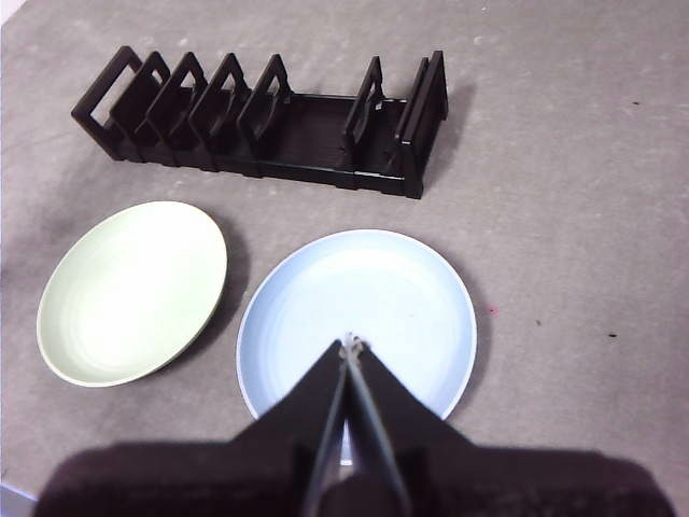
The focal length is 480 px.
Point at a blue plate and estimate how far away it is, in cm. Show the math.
Position in the image: (361, 312)
Edges: (241, 324), (476, 324)
Span in the image = 476 - 241 = 235 px
Physical span ~ 20.3 cm
Depth = focal length * physical span / span in the image = 480 * 20.3 / 235 = 41.5 cm
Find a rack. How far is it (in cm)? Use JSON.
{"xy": [270, 113], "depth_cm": 54.5}
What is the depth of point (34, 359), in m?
0.49
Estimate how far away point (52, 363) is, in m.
0.45
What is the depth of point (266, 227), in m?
0.51
